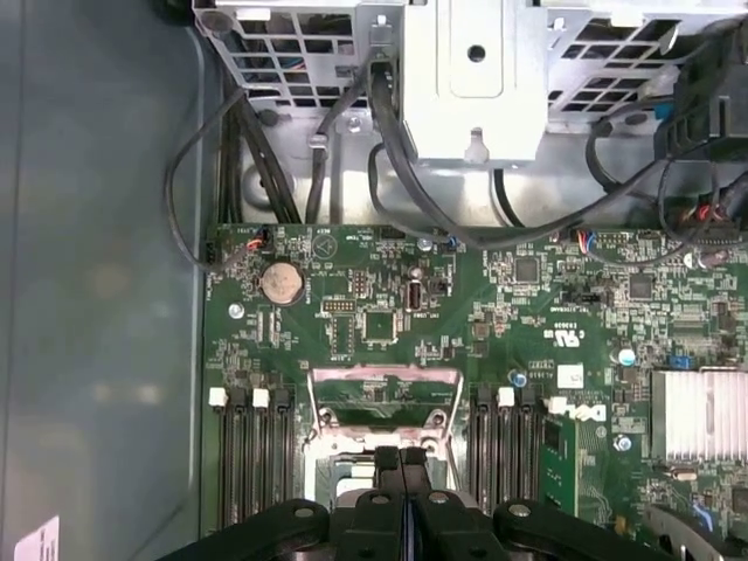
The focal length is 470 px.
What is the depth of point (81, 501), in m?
0.140
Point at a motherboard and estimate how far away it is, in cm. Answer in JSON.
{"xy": [567, 380], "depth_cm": 23.2}
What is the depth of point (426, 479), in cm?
12.9
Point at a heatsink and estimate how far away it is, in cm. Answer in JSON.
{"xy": [699, 408], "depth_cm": 22.1}
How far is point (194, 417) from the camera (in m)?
0.226
